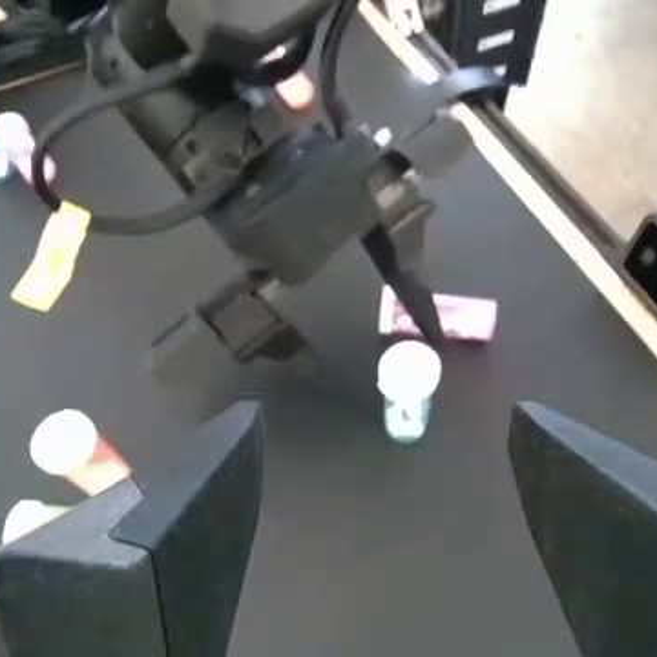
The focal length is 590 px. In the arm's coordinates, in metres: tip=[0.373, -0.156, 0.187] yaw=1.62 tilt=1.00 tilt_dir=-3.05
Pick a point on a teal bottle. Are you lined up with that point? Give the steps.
Teal bottle: at (407, 387)
Where the gripper would land if lowered straight down: (383, 633)
Gap right in the picture ≈ 0.015 m
Gap up in the picture ≈ 0.089 m
Picture right, in the arm's axes = (cos(yaw), sin(yaw)) = (cos(1.62), sin(1.62)) = (-0.049, 0.999)
Picture up, in the arm's axes = (-sin(yaw), cos(yaw)) = (-0.999, -0.049)
Move = gap right × picture right + gap up × picture up = 0.015 × (-0.049, 0.999) + 0.089 × (-0.999, -0.049) = (-0.090, 0.011) m
Target = tip + move = (0.373, -0.156) + (-0.090, 0.011) = (0.283, -0.145) m
Distance to move = √((-0.090)² + 0.011²) = 0.091 m
Lined up (within 0.02 m)? 0.091 ≥ 0.02, so no
